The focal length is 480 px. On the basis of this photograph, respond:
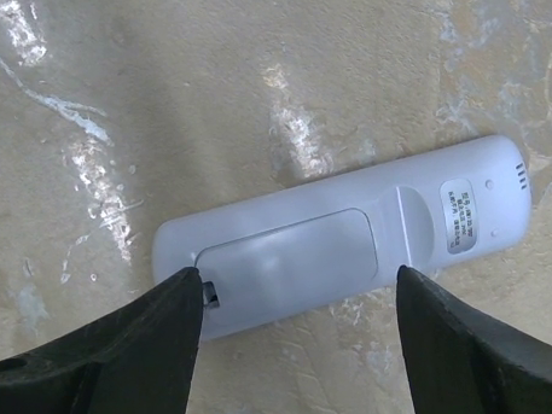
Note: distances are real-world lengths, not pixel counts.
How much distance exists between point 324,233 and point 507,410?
10.0 cm

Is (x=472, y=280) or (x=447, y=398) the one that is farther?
(x=472, y=280)

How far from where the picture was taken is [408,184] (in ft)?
0.543

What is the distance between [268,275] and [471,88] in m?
0.106

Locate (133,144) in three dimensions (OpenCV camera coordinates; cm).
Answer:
(-4.9, -2.1, 16.6)

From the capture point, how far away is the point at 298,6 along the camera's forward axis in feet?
0.540

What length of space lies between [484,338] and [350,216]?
3.21 inches

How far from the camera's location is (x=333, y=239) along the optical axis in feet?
0.532

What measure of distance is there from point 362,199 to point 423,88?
0.167 feet

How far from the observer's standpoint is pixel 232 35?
0.536 feet

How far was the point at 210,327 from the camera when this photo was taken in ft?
0.526

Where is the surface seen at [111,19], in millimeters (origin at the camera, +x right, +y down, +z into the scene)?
(-53, -60, 157)

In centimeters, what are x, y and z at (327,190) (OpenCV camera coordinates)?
(1.8, -0.6, 16.5)

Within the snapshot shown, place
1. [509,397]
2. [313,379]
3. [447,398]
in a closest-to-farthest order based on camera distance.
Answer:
[509,397], [447,398], [313,379]

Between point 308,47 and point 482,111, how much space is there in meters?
0.073

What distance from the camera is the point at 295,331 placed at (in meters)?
0.189

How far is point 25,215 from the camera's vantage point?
0.543 ft

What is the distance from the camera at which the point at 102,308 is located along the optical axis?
0.176m

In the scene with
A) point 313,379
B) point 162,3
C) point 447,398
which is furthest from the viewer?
point 313,379

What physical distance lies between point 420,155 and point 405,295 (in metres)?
0.063

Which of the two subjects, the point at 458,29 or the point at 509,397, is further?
the point at 458,29

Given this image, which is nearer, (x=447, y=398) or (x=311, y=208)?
(x=447, y=398)

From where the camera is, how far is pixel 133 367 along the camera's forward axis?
0.292 ft
